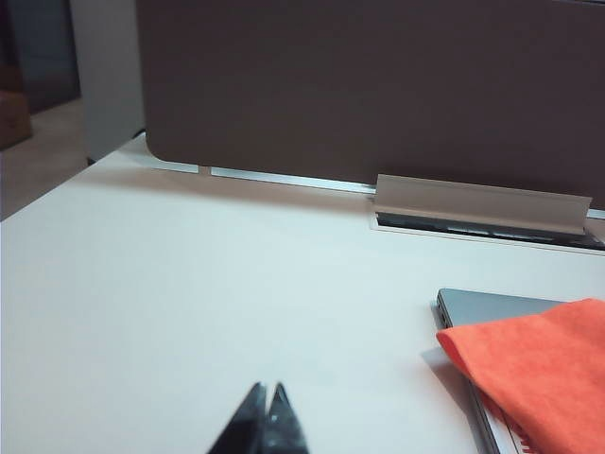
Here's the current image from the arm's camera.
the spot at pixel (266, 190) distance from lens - 78.0 cm
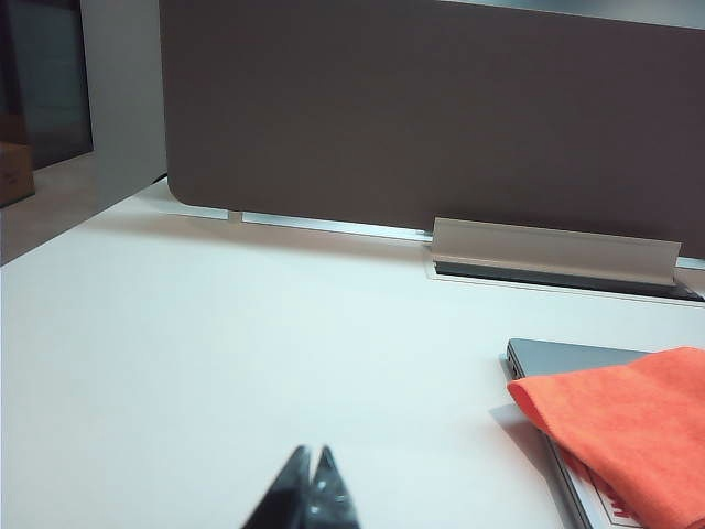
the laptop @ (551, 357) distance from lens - 46.7 cm
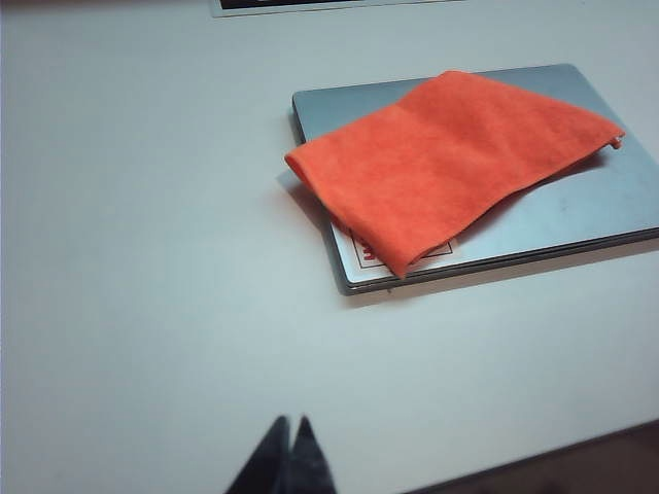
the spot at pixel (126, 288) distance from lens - 35.8 cm
